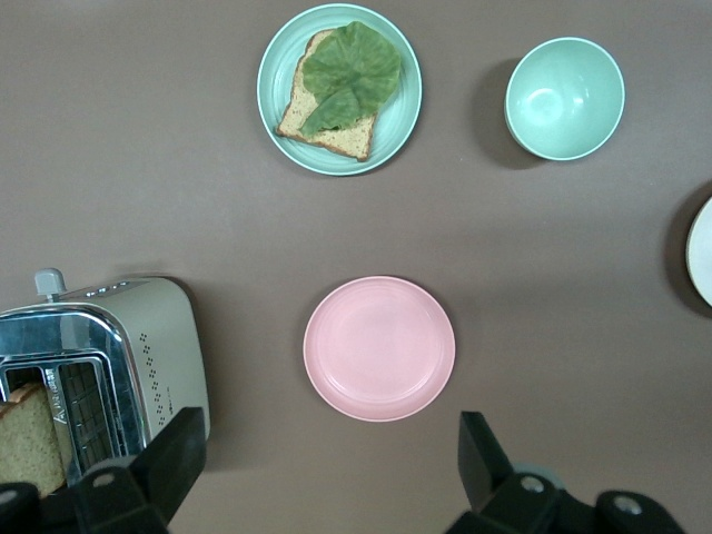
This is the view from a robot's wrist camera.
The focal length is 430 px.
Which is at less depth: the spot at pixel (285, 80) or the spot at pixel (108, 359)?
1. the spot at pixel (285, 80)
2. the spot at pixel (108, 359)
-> 2
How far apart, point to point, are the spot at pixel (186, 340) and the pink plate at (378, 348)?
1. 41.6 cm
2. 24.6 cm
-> 2
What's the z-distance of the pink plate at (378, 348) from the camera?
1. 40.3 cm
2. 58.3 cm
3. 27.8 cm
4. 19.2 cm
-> 2
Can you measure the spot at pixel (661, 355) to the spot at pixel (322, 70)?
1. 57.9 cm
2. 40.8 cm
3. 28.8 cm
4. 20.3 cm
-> 1
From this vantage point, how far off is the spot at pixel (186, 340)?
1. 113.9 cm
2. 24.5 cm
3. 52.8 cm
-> 3
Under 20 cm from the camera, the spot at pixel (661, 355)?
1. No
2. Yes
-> 1
